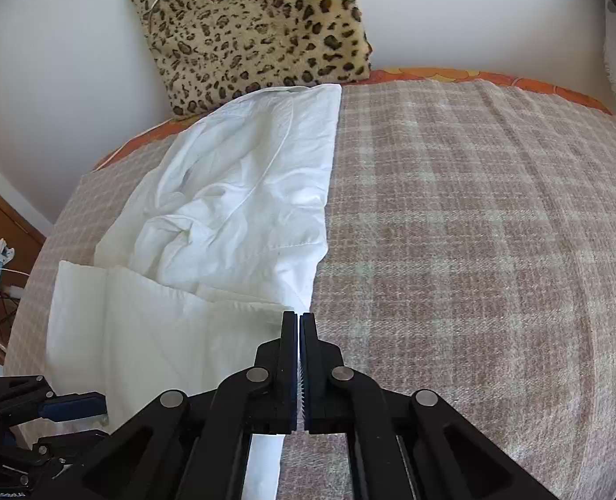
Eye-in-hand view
Prompt: Compared with the plaid bedspread at column 468, row 238, is the leopard cushion at column 256, row 35 closer to the camera? Return JSON.
Response: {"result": false}

Prompt: How far away does the spot at column 189, row 28 sit from the point where this was shot, in millimeters? Return JSON.
Response: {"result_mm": 308}

Prompt: Which of the spot at column 448, row 55 or the spot at column 409, row 264 is the shorter distance from the camera? Return JSON.
Response: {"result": "spot at column 409, row 264"}

Prompt: Estimate the distance that separates the leopard cushion at column 256, row 35 and the plaid bedspread at column 468, row 238. Measure in millimeters. Return JSON.
Response: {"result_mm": 389}

Prompt: Tell which is farther away: the spot at column 438, row 186 or the spot at column 102, row 189. Return JSON.
Response: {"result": "spot at column 102, row 189"}

Prompt: Next, the distance between the spot at column 102, row 189 and the spot at column 448, row 55. Measure in millimeters. Return JSON.
Response: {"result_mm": 660}

